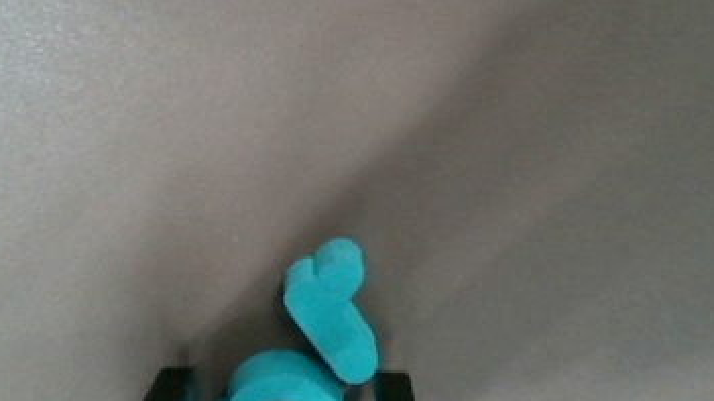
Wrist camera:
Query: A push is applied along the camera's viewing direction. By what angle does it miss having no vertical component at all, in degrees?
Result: 68 degrees
